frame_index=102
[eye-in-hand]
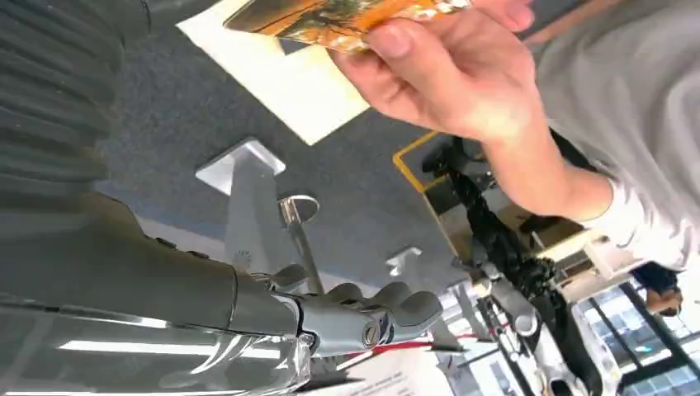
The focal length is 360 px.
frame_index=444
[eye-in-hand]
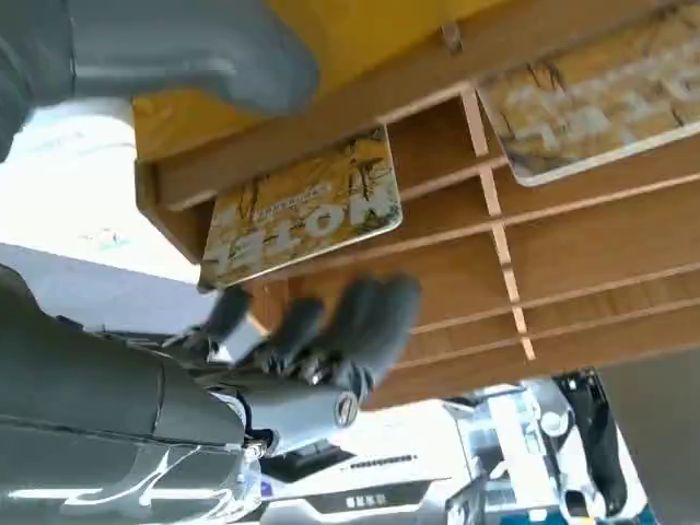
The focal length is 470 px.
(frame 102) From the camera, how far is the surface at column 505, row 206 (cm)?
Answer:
Somewhere near 265cm.
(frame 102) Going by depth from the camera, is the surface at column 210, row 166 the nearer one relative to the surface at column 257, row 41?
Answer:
no
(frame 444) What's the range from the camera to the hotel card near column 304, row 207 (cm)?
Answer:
Approximately 12cm.
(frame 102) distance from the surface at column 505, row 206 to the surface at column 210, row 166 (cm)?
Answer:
About 207cm.
